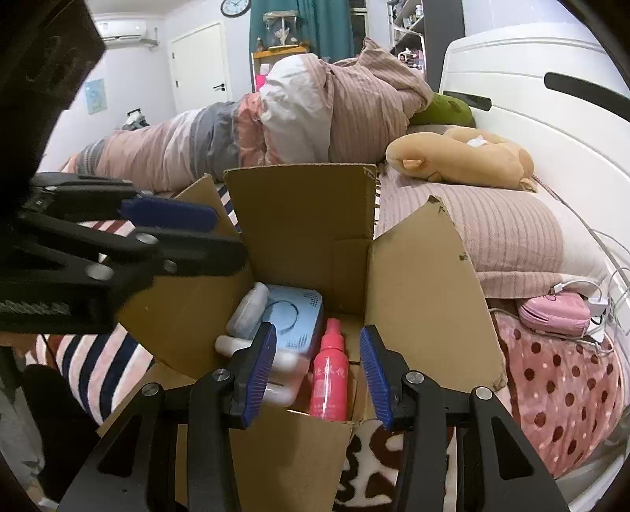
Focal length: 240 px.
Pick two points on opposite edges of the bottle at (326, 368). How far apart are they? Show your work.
Actual size ≈ 3.1 cm
Opposite edges: (313, 367), (348, 370)
Size in the image = √((348 - 313)² + (370 - 367)²) = 35 px
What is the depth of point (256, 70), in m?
2.013
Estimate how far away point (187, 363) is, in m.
0.165
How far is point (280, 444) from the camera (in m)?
0.097
